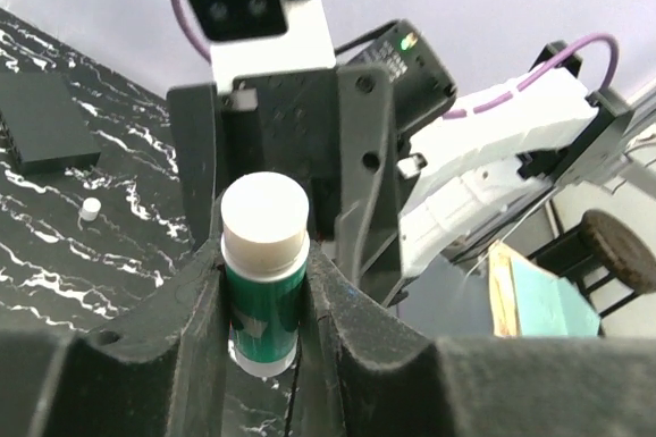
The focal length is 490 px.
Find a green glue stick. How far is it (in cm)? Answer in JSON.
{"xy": [262, 200], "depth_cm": 9.7}
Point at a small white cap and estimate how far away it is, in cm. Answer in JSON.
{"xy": [89, 211], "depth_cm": 60.0}
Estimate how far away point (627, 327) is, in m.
2.346
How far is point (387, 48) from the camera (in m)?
0.284
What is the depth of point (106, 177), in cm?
66.5
